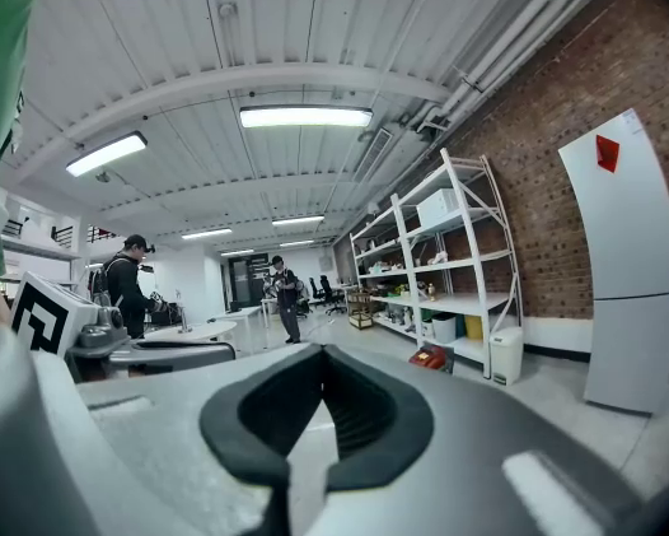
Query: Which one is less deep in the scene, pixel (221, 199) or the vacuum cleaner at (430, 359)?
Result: the vacuum cleaner at (430, 359)
